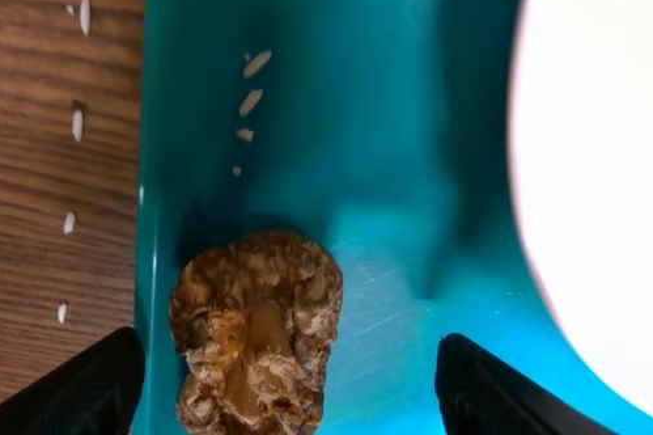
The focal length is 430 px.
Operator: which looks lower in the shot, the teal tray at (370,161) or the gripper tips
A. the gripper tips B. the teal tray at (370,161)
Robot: A.
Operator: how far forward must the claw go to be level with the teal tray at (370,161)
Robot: 0.7 inches
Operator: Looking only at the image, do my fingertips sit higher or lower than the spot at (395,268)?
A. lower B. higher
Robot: A.
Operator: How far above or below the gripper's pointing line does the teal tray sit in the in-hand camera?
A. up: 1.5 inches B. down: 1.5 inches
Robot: A.
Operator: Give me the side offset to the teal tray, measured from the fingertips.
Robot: right: 0.7 inches
